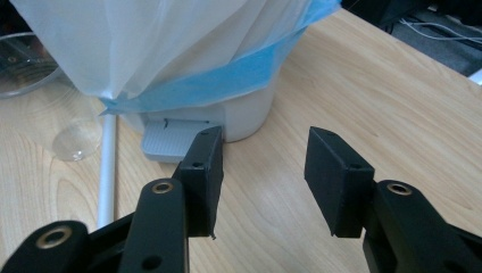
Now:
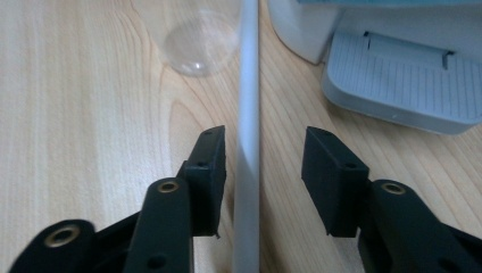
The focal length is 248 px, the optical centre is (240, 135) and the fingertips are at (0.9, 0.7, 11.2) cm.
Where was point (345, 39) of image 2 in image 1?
[152, 124]
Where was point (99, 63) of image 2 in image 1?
[2, 165]
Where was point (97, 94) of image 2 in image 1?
[1, 187]
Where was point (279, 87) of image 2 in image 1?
[130, 156]
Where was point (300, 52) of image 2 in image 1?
[140, 132]
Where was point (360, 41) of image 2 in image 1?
[162, 123]
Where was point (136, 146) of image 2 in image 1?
[32, 214]
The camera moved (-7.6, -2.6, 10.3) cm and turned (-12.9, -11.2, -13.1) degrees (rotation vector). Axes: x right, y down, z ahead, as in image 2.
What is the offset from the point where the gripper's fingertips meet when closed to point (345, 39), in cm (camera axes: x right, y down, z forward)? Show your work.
Match in image 1: (152, 124)
Lens distortion: small
With the camera's turn undone = (152, 124) rotated by (12.9, 11.2, 13.1) degrees = (212, 54)
Disparity in x = 212 - 345 = -133 px
Pixels from centre = 212 - 240 = -28 px
Depth = (focal length * move right - pixels from centre * move ahead) / disparity = (248 * (-7.6) - (-28) * 10.3) / (-133) = (-1884.8 - (-288.4)) / (-133) = -1596.4 / (-133) = 12.0 cm
Right of the camera = (x - centre x) * depth / focal length = (345 - 240) * 12.0 / 248 = 5.1 cm
Down from the camera = (y - centre y) * depth / focal length = (39 - 135) * 12.0 / 248 = -4.6 cm
Offset = (right, down, depth) - fingertips = (5.1, -4.6, 12.0) - (0.9, 0.7, 11.2) = (4.2, -5.3, 0.8) cm
Is that point where the fingertips would close? no
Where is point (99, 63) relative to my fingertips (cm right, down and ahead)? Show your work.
Match in image 1: (2, 165)
Lens distortion: small
With the camera's turn undone = (2, 165) rotated by (12.9, 11.2, 13.1) degrees = (83, 66)
Disparity in x = 83 - 99 = -16 px
Pixels from centre = 83 - 240 = -157 px
Depth = (focal length * move right - pixels from centre * move ahead) / disparity = (248 * (-7.6) - (-157) * 10.3) / (-16) = (-1884.8 - (-1617.1)) / (-16) = -267.7 / (-16) = 16.7 cm
Right of the camera = (x - centre x) * depth / focal length = (99 - 240) * 16.7 / 248 = -9.5 cm
Down from the camera = (y - centre y) * depth / focal length = (63 - 135) * 16.7 / 248 = -4.8 cm
Offset = (right, down, depth) - fingertips = (-9.5, -4.8, 16.7) - (0.9, 0.7, 11.2) = (-10.4, -5.5, 5.5) cm
Is that point where the fingertips would close? no
